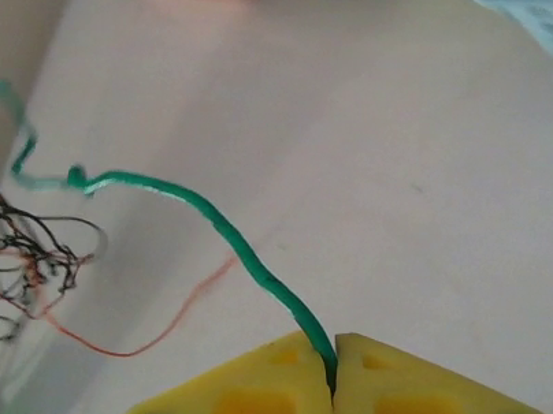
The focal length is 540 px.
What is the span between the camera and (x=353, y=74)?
1.046 feet

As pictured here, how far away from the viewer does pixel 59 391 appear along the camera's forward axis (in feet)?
1.52

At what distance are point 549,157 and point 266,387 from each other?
0.663 feet

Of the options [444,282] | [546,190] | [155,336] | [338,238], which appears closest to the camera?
[546,190]

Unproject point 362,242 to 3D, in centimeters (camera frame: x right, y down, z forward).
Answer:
(4.7, 1.9, 28.9)

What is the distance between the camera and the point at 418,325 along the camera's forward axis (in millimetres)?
257

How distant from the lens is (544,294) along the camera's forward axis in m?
0.22

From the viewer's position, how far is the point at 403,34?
0.30m

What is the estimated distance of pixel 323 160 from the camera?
0.32m

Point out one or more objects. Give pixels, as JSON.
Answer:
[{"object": "thin green cable", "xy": [210, 212]}]

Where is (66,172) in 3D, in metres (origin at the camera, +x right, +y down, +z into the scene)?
(-0.205, -0.035, 0.549)

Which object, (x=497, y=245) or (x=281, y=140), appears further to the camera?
(x=281, y=140)

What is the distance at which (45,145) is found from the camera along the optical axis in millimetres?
600

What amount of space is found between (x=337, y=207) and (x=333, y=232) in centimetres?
1.5

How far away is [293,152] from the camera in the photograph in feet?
1.11

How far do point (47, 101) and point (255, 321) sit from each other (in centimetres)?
42.9

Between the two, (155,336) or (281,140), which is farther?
(155,336)

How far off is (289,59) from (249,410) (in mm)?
312
